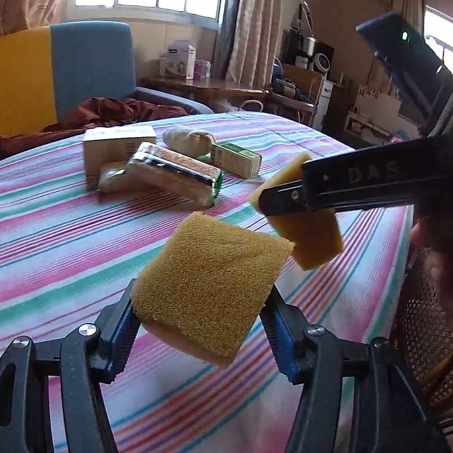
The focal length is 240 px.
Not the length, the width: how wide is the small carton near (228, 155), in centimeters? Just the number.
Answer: 3.9
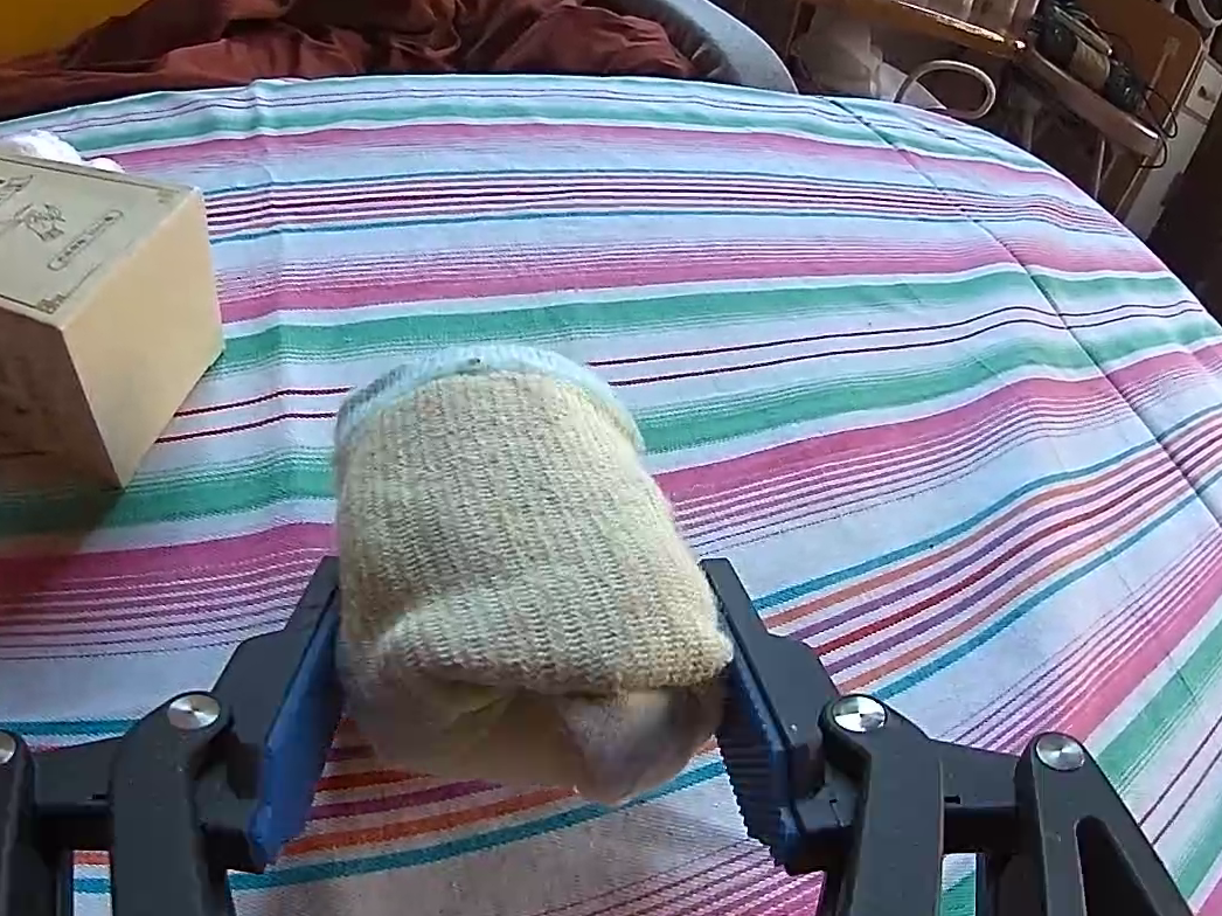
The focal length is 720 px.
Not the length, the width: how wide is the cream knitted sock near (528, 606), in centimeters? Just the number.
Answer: 4.9
